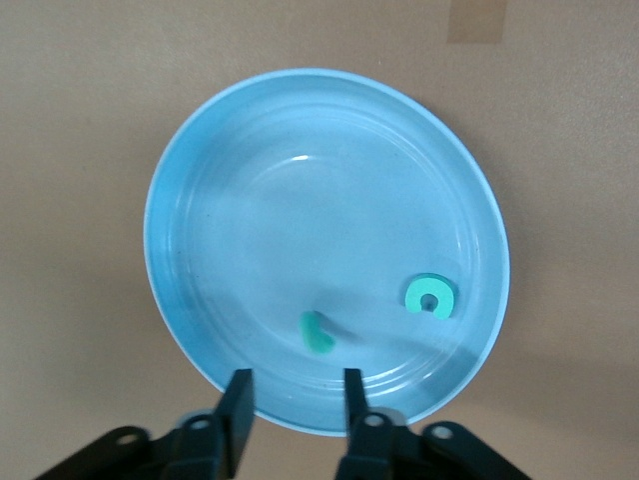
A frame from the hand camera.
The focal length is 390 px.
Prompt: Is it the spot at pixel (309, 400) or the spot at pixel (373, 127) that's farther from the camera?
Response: The more distant is the spot at pixel (309, 400).

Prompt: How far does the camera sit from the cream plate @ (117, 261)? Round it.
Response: I don't see any cream plate in this image.

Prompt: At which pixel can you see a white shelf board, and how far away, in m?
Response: I can't find the white shelf board in this picture.

